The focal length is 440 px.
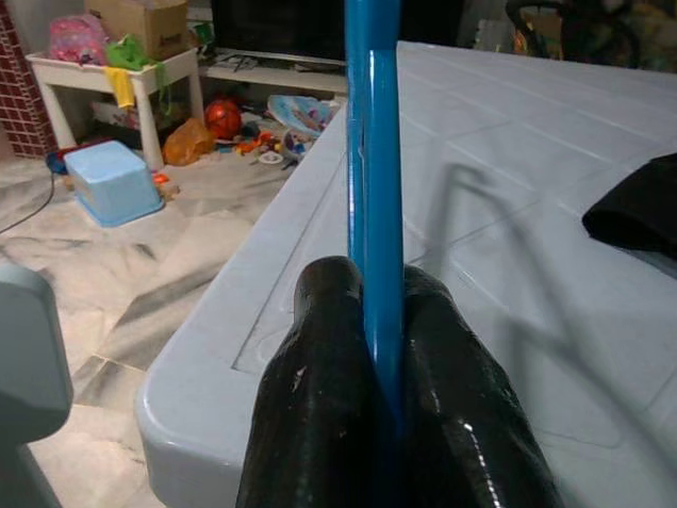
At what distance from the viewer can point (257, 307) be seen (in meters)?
0.191

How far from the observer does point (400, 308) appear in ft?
0.231

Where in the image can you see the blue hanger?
(374, 160)

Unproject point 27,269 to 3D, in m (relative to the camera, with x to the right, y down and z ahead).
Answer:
(-0.263, 0.013, 0.364)

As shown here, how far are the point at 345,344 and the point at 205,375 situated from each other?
11.1 centimetres

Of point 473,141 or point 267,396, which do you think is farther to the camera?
point 473,141

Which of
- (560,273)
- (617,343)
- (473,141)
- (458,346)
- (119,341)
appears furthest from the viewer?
(119,341)

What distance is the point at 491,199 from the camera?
296 millimetres

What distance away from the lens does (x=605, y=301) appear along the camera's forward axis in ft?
0.710

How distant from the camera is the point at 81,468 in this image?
2.802ft

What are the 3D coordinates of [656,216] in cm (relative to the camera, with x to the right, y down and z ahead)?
(17.7, -2.1, 23.8)

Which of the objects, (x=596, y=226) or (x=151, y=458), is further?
(x=596, y=226)

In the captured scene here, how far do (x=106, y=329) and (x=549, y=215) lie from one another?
1.150m

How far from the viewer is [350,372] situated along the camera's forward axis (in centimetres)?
6.2

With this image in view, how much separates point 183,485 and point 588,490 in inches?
5.30

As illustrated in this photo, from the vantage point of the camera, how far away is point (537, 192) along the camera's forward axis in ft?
1.022

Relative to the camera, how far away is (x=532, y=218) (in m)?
0.279

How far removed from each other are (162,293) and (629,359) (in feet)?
4.062
